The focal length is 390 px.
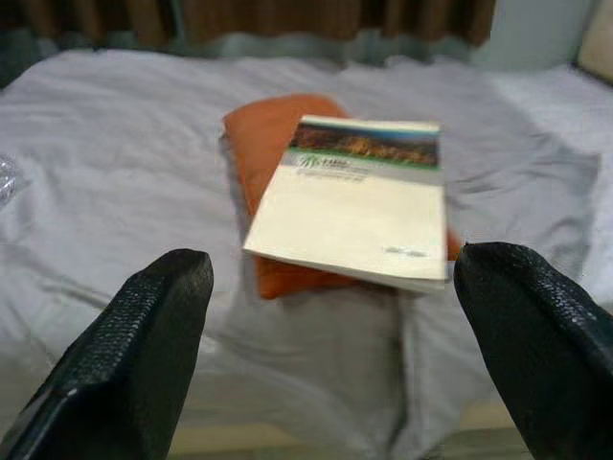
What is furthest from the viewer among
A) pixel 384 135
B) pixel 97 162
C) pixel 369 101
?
pixel 369 101

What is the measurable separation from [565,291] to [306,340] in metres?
0.410

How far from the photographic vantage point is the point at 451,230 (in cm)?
47.8

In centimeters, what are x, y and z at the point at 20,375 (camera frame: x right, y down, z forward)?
(-31.7, 16.0, 42.7)

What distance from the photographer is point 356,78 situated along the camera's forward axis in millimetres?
1052

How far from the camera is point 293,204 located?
16.58 inches

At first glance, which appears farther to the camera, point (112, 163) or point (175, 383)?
point (112, 163)

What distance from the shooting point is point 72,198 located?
1.875ft

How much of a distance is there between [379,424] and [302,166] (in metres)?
0.327

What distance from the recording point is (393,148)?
0.500 meters

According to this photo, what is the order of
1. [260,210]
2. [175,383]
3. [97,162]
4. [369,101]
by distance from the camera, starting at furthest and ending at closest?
[369,101], [97,162], [260,210], [175,383]

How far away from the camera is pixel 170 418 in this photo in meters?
0.075

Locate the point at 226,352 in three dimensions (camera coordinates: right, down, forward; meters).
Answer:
(-0.095, 0.141, 0.446)

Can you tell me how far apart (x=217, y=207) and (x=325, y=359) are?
26.7 cm

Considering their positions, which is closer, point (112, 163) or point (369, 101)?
point (112, 163)

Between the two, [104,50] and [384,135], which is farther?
[104,50]

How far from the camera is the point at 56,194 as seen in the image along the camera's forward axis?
577mm

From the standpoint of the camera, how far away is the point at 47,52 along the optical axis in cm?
102.1

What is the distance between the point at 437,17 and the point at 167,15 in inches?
28.10

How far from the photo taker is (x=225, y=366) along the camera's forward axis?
44.8 centimetres

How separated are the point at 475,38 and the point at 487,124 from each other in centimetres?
39.6

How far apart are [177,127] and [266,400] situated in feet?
1.809

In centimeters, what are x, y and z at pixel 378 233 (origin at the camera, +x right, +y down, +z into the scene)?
(6.9, 0.4, 39.1)
